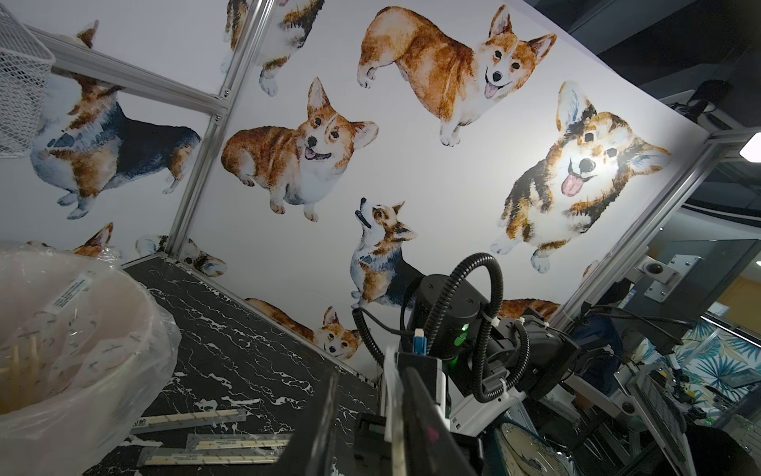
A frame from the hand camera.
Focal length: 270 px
In the gripper's forward direction, the gap from the tips to the packaging @ 101,311 measures 169 mm.
Measured left/right from the fingertips, the packaging @ 101,311 sits 306 mm left.
